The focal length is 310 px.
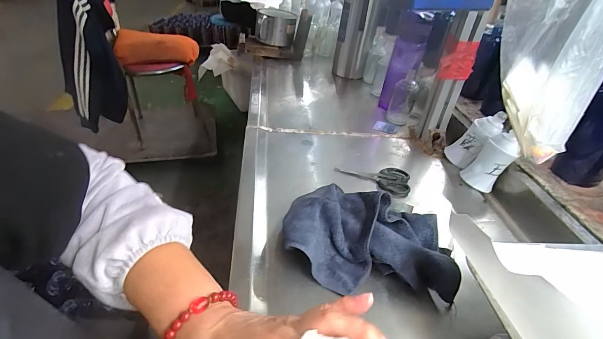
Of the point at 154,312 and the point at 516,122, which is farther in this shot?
the point at 516,122

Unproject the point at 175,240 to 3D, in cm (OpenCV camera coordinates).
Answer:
(-11.7, 6.6, 29.3)

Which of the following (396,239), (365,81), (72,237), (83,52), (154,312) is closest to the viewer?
(154,312)

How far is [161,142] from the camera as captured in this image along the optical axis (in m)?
1.641

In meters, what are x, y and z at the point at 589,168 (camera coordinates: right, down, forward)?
(0.509, -0.002, 0.555)

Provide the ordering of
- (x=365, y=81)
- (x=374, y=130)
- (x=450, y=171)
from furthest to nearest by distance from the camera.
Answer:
1. (x=365, y=81)
2. (x=374, y=130)
3. (x=450, y=171)

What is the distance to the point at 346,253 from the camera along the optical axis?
40.5 cm

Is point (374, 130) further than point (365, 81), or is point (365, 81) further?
point (365, 81)

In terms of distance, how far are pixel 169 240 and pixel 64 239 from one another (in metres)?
0.083

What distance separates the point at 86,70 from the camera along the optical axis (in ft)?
3.960

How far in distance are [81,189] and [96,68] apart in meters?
1.228

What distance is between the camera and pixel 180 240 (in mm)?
298

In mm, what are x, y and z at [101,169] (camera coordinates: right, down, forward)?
(-193, 0, 304)

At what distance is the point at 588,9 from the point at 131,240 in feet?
1.556

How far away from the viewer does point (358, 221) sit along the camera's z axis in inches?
16.55

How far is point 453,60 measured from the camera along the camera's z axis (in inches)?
23.01

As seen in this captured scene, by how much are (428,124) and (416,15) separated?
0.240 metres

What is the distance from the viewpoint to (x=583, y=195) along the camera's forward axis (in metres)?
0.545

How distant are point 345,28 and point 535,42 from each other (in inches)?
25.49

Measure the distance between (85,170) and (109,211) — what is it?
46mm

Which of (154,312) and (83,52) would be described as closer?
(154,312)

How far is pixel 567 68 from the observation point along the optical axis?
1.043 feet

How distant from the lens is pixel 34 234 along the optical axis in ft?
0.764
